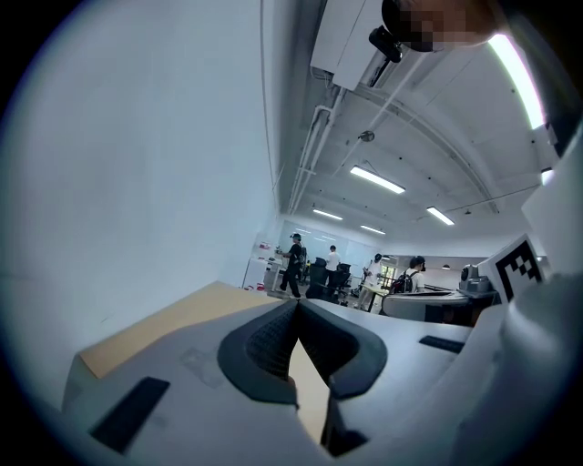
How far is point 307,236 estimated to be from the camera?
411.1 cm

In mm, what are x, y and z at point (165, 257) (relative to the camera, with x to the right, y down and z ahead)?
(-471, 93, 399)

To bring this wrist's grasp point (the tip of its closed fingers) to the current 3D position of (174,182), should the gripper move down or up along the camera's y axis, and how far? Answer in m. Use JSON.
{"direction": "up", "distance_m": 0.221}

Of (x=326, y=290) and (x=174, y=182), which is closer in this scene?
(x=174, y=182)

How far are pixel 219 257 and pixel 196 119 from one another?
0.845m

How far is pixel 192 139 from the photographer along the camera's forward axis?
0.368m

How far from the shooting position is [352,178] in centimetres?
310.1

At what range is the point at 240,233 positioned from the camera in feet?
4.135

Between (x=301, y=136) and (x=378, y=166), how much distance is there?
1.631m

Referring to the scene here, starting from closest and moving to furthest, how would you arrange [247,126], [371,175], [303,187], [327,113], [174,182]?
[174,182]
[247,126]
[327,113]
[371,175]
[303,187]

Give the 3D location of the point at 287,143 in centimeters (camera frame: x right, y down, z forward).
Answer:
(-8.7, -156.5, 216.8)

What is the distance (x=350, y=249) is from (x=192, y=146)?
4331 mm

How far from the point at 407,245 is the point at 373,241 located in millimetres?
1276

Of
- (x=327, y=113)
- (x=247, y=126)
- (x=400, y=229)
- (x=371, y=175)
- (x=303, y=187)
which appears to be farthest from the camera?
(x=400, y=229)

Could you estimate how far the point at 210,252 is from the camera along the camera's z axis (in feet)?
2.539

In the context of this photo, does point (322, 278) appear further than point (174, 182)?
Yes

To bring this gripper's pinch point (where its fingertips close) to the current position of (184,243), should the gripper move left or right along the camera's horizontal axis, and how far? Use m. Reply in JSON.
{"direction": "left", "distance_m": 0.474}

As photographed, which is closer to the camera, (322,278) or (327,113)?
(327,113)

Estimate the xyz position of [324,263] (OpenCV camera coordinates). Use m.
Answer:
(0.608, 0.590, 2.508)

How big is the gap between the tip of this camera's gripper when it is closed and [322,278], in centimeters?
240.3

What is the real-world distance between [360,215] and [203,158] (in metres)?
4.423

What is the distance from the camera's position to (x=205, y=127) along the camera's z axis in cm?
39.9

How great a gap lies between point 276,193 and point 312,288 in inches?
77.98

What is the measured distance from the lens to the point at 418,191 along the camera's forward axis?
2427 mm

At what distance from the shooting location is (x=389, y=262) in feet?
13.088

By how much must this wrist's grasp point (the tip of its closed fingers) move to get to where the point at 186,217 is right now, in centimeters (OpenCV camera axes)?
(-44.0, -11.5, 36.8)

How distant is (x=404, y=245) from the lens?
3.840m
